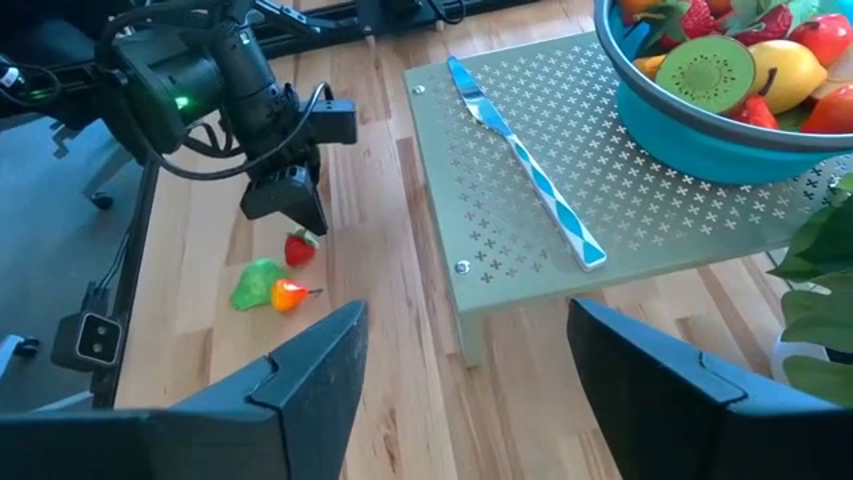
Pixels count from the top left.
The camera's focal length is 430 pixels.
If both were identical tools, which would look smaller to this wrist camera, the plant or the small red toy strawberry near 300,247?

The small red toy strawberry.

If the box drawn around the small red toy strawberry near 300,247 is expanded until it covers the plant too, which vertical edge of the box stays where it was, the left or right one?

Left.

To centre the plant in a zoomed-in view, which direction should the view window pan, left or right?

Right.

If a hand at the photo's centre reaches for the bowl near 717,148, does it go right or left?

Right.

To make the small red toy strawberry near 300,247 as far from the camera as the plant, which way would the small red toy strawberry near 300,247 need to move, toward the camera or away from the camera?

Toward the camera.

